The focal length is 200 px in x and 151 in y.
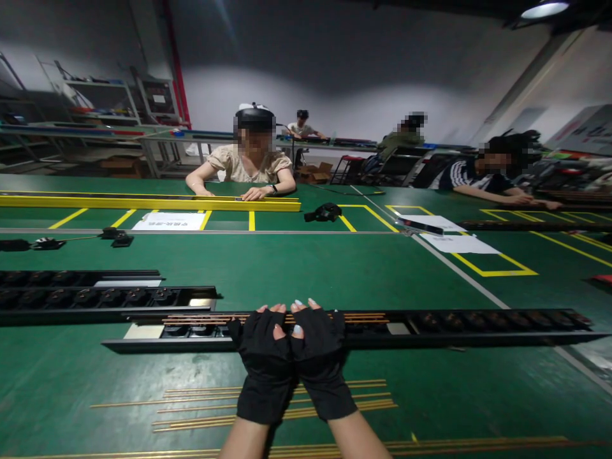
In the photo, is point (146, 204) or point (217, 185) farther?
point (217, 185)

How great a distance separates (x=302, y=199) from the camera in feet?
3.17

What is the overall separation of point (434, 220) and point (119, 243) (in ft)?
4.01

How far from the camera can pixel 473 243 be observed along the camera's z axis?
0.86m

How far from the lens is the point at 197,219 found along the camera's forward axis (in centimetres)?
69.4

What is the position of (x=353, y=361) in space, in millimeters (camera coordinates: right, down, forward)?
(79, 305, 367)

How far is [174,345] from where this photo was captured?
0.30 m

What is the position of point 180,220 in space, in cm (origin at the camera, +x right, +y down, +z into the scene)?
(-46.8, -4.6, 67.6)

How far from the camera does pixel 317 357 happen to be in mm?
283

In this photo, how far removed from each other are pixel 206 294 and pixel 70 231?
1.724ft

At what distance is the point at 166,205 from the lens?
69.9 centimetres

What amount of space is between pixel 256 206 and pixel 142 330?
607mm

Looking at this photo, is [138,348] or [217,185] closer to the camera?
[138,348]

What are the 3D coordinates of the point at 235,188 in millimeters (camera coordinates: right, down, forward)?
(-436, -333, 1168)

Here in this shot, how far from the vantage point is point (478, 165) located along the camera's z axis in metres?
1.58

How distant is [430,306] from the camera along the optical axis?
0.50 m

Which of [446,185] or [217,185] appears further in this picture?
[446,185]

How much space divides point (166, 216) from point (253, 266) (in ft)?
1.50

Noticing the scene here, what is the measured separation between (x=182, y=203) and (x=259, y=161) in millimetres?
548

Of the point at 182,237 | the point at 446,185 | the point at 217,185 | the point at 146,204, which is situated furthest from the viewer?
the point at 446,185

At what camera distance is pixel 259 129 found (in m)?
0.93

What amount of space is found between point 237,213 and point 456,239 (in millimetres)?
1364

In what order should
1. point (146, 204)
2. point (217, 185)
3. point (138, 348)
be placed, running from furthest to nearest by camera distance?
point (217, 185) → point (146, 204) → point (138, 348)
